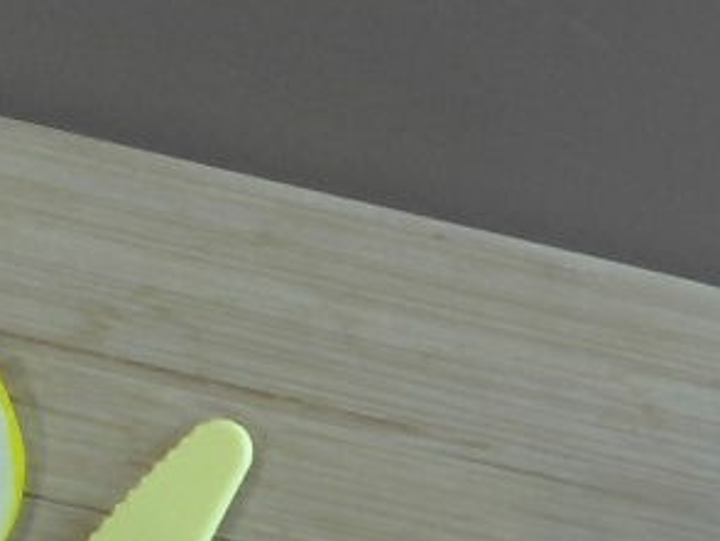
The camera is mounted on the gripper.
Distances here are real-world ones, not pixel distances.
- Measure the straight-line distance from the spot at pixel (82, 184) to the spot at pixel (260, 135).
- 1.4 inches
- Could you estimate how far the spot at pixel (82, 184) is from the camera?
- 8.0 inches
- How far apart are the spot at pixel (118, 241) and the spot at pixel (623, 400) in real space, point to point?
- 3.6 inches
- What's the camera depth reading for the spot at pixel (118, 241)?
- 7.9 inches
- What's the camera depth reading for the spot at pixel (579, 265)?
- 7.9 inches
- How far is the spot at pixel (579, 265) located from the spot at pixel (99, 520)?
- 3.6 inches
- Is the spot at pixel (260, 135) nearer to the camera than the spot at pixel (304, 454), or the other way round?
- the spot at pixel (304, 454)
